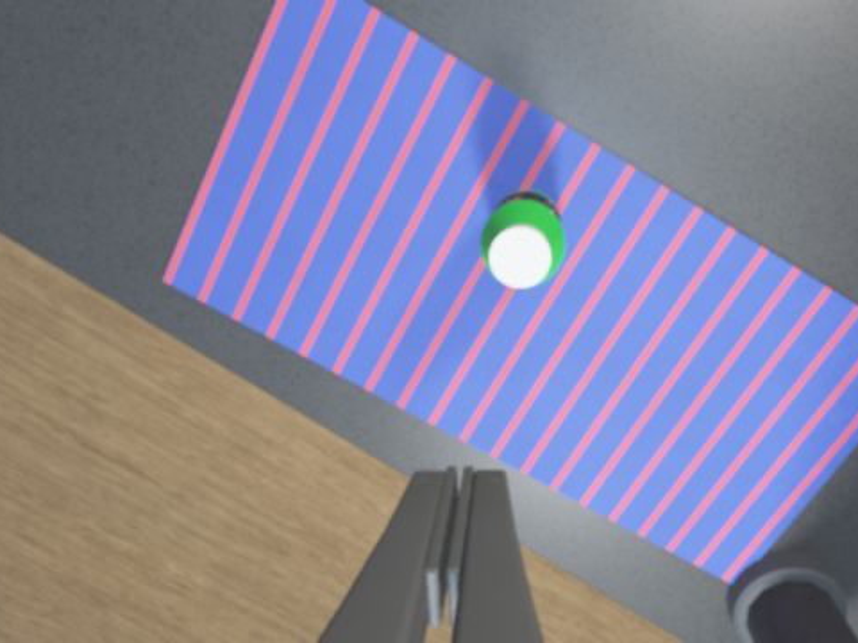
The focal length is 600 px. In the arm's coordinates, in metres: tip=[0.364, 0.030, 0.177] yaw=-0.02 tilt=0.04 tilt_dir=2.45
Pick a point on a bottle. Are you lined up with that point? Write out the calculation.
Bottle: pixel (522, 243)
Where the gripper would land: (517, 253)
Offset right in the image ≈ 0.002 m
Offset up in the image ≈ 0.005 m
Image right, in the arm's axes = (cos(yaw), sin(yaw)) = (cos(-0.02), sin(-0.02)) = (1.000, -0.020)
Image up, in the arm's axes = (-sin(yaw), cos(yaw)) = (0.020, 1.000)
Move = offset right × image right + offset up × image up = 0.002 × (1.000, -0.020) + 0.005 × (0.020, 1.000) = (0.002, 0.005) m
Goal = tip + move = (0.364, 0.030) + (0.002, 0.005) = (0.366, 0.035) m
Length of the move = √(0.002² + 0.005²) = 0.005 m
Lined up (within 0.02 m)? 0.005 < 0.02, so yes
